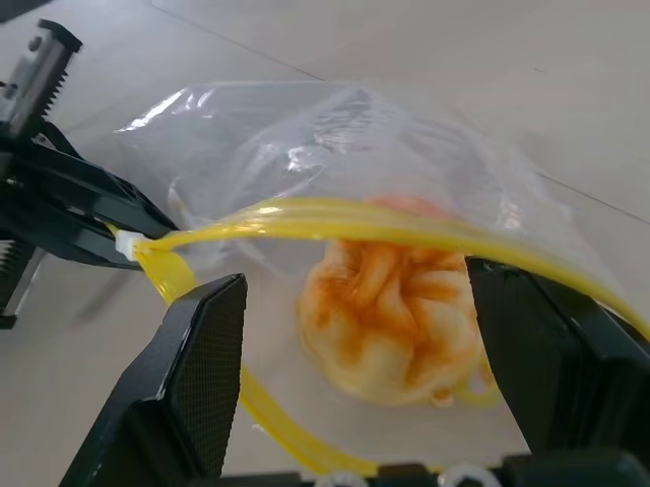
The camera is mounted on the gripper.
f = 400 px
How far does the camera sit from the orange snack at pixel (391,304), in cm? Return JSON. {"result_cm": 12.9}
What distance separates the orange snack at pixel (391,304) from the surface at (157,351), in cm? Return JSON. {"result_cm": 8.1}
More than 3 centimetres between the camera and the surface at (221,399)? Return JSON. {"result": true}
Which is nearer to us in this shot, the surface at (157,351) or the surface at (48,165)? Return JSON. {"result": "surface at (157,351)"}
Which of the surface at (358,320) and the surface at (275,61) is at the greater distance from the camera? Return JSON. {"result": "surface at (275,61)"}
